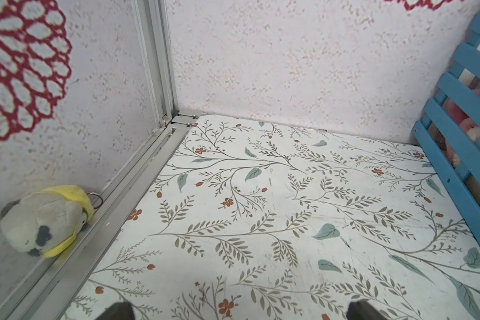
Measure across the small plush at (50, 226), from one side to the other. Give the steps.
Real span: about 6.1 cm
Opposite edges: (37, 192), (60, 252)
Span in pixels = sqrt((60 - 37)^2 + (252 - 192)^2) = 64 px
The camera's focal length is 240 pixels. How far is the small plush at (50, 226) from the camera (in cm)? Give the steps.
Depth = focal length * real span / span in pixels = 240 * 6.1 / 64 = 22.9 cm
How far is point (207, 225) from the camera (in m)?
0.257
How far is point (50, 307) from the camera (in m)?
0.200
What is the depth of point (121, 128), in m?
0.376
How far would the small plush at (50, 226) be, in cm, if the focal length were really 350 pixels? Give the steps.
Depth = focal length * real span / span in pixels = 350 * 6.1 / 64 = 33.4 cm
